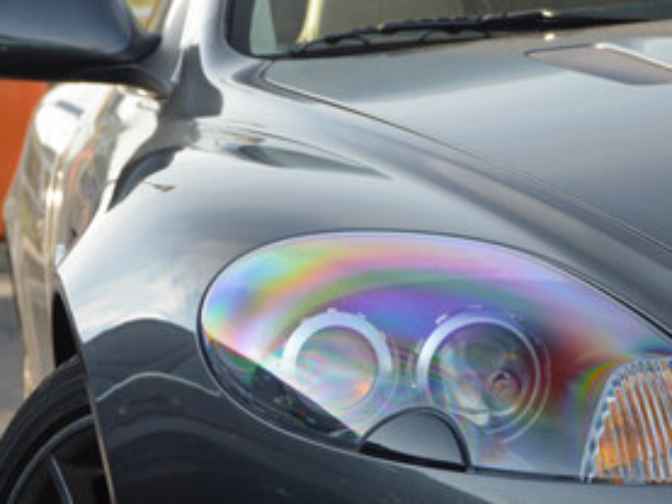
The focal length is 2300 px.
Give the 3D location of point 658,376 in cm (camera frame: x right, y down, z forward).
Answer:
(30, 12, 217)

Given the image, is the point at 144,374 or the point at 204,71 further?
the point at 204,71

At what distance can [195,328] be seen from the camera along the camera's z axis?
2412mm

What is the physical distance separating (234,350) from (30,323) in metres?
1.98

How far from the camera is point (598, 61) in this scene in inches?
114

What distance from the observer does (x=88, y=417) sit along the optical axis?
277 centimetres

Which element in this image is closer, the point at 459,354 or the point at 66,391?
the point at 459,354

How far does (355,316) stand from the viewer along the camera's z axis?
2286 millimetres

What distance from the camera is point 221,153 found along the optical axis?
9.24 ft

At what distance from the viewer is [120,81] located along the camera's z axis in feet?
11.6

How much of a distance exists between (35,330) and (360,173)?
1.68m

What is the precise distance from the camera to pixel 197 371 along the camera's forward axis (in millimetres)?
2373

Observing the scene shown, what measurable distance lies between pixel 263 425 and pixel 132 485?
8.3 inches

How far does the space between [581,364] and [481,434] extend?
0.41 feet

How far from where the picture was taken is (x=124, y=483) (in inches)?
95.2

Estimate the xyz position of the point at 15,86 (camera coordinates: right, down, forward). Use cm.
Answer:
(-166, -86, 1194)

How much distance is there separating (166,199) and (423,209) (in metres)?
0.45

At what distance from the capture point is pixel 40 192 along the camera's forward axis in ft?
14.0

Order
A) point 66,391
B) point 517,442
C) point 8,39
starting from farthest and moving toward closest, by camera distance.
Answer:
1. point 8,39
2. point 66,391
3. point 517,442

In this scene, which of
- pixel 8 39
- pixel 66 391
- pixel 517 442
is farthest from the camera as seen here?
pixel 8 39

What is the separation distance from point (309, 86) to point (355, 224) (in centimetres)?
61

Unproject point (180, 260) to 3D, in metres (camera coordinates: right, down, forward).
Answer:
(-0.17, 0.01, 2.54)

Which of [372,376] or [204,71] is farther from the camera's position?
[204,71]
